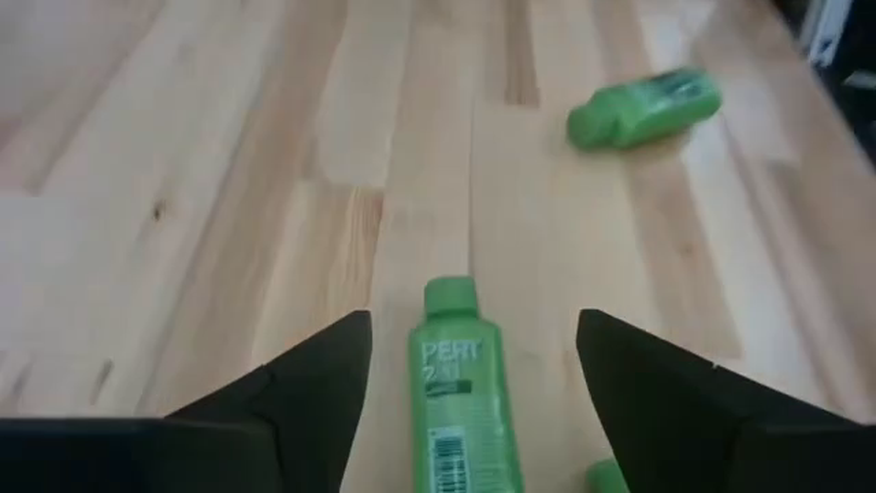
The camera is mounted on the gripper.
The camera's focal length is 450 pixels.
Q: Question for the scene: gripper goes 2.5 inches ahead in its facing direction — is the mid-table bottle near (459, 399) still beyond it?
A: no
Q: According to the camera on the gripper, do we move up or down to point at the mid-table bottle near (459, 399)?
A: down
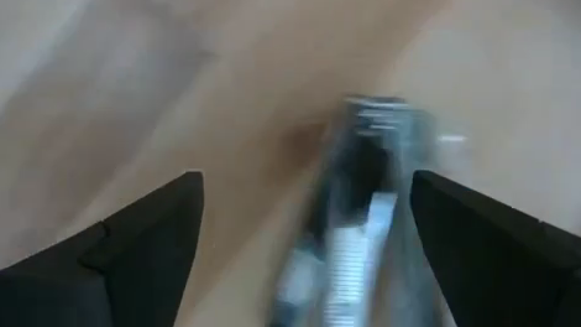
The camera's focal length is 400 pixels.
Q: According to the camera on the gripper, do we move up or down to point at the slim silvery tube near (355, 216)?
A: down
